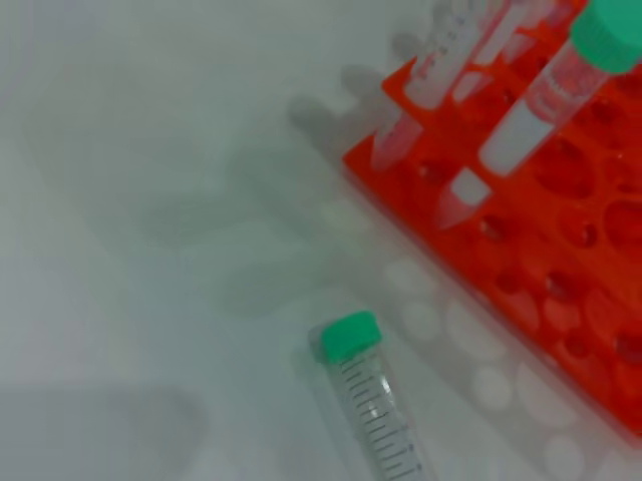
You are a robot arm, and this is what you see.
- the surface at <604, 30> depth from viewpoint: 0.154 m.
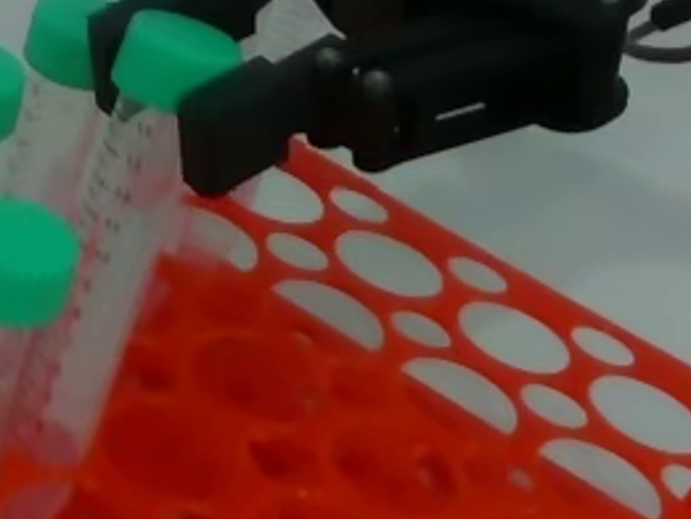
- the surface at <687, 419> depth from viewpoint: 0.470 m.
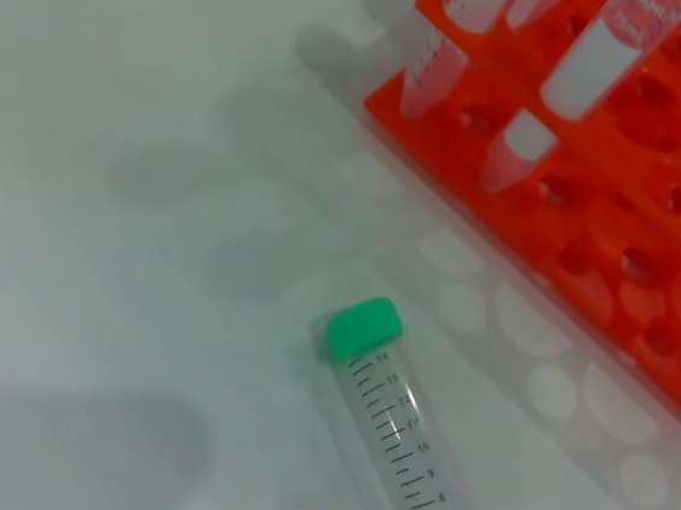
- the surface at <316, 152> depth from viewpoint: 0.232 m.
